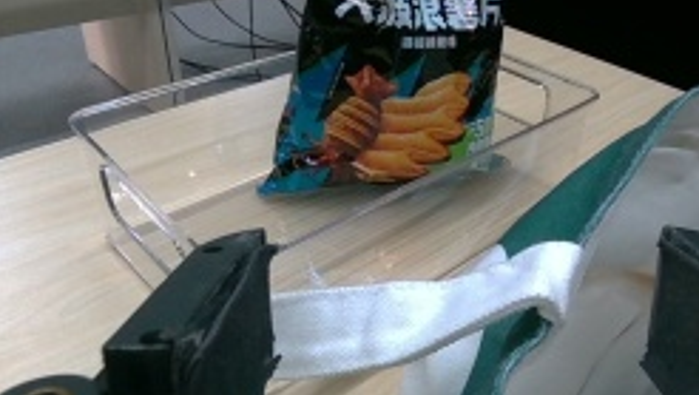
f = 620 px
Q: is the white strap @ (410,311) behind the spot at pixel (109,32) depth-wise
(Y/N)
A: N
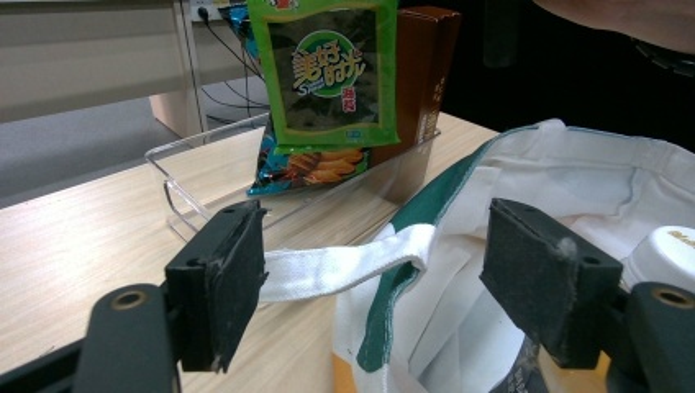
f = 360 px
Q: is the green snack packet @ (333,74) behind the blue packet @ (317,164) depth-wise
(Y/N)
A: N
